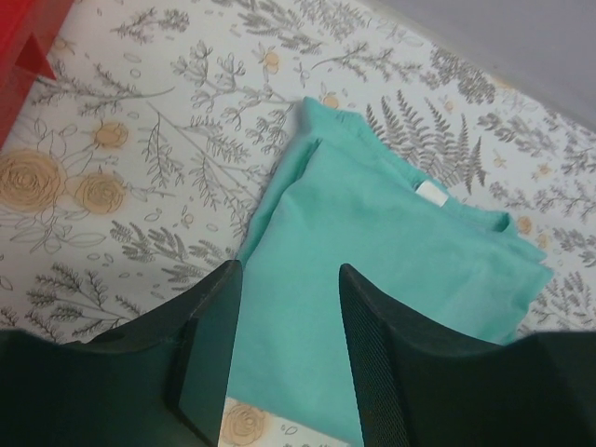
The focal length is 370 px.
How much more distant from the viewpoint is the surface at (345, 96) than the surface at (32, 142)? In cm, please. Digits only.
8

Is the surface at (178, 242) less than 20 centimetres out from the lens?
No.

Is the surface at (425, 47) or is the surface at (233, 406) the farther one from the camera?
surface at (425, 47)

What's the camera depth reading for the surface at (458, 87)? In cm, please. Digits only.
35

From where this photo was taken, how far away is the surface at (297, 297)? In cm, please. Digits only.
23

